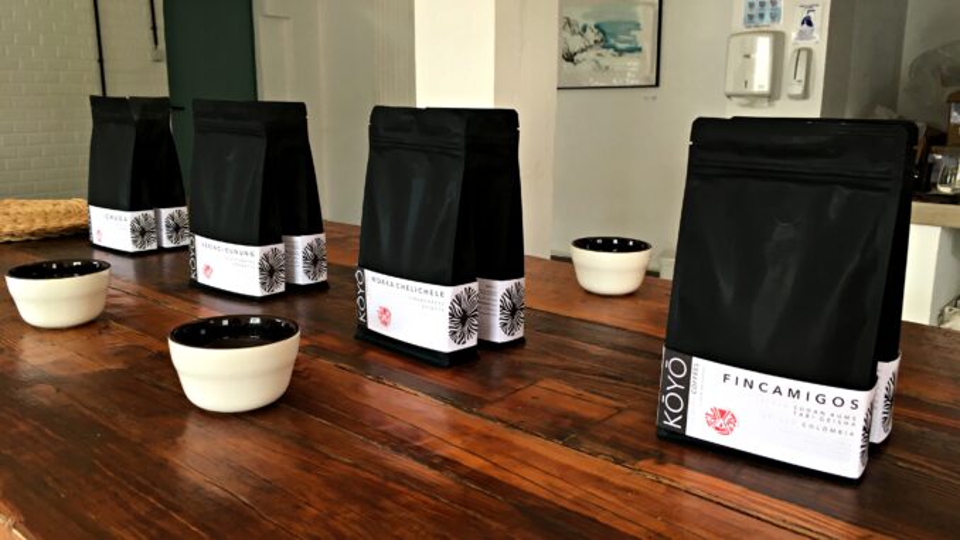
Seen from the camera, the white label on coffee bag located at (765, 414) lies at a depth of 29.2 inches.
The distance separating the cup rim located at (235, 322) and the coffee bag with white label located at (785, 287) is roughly 15.4 inches.
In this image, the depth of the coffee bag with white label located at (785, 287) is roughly 29.1 inches.
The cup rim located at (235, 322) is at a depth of 34.1 inches.
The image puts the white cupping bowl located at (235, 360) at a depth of 31.7 inches.
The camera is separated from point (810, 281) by 28.8 inches.
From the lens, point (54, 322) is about 40.4 inches away.
